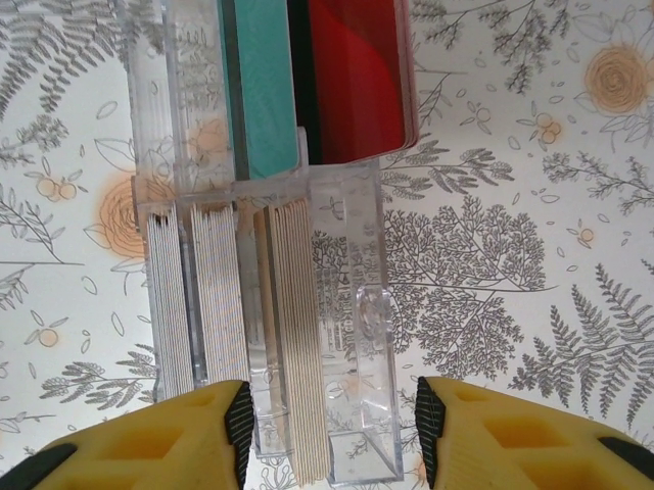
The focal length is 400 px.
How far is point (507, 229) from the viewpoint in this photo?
9.01 inches

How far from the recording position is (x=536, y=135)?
0.23 metres

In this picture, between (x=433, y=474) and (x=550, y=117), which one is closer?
(x=433, y=474)

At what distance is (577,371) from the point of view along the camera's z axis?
23.6 cm

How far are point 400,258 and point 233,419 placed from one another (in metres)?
0.16

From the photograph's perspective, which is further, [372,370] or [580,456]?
[372,370]

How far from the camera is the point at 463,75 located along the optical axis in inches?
8.81

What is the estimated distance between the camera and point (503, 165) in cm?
22.8

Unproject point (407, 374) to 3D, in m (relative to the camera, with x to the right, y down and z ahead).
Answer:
(0.044, 0.073, 0.225)

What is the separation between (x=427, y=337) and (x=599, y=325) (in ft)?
0.35

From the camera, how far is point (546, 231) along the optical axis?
0.23m

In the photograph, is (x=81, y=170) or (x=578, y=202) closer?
(x=81, y=170)

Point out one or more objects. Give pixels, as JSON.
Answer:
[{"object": "clear tray", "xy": [374, 306]}, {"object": "credit cards", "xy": [297, 338]}]

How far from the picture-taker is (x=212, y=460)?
66 millimetres

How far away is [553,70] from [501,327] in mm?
152

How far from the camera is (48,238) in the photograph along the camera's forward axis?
20.3 centimetres

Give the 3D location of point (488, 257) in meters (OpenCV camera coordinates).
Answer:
(0.091, 0.007, 0.228)

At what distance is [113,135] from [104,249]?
0.195 ft
